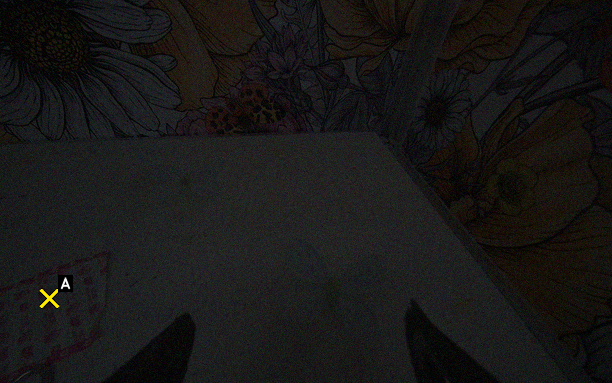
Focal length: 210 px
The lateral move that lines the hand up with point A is 0.217 m to the left.
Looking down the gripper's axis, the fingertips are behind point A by 0.070 m.
